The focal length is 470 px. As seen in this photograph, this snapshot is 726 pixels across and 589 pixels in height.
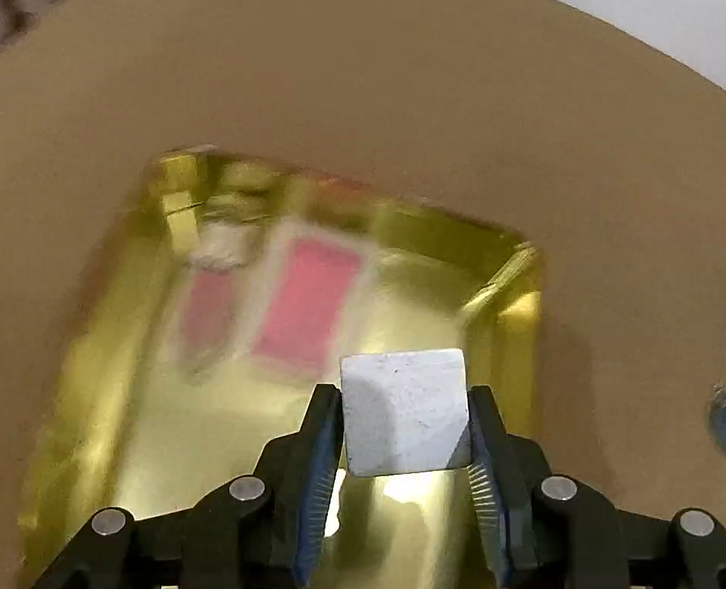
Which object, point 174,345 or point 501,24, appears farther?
point 501,24

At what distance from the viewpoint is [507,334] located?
0.665 feet

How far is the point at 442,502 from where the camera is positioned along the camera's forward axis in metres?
0.193

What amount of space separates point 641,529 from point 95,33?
430 mm

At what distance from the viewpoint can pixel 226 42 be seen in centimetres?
29.9

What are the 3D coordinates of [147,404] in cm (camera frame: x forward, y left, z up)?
(19.3, 9.8, -5.0)

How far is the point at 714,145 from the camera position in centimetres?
31.0

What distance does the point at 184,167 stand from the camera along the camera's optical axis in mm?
190

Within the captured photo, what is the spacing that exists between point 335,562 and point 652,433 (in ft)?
0.576

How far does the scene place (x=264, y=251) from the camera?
0.210 m

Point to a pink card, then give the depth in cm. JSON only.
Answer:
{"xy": [306, 317], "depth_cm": 20.7}

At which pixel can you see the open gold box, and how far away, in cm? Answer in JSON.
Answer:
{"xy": [126, 433], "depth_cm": 18.5}

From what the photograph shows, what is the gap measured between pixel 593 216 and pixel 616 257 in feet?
0.100

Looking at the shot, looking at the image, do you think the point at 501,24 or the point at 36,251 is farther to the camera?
the point at 501,24

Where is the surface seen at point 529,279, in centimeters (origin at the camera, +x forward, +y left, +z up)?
(19.6, -7.2, 0.6)

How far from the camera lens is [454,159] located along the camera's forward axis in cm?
27.1

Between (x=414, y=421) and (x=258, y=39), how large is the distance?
30.5cm

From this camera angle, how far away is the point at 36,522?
0.477ft

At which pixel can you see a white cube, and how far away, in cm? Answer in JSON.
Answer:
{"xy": [404, 408], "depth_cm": 10.7}

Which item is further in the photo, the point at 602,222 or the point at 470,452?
the point at 602,222
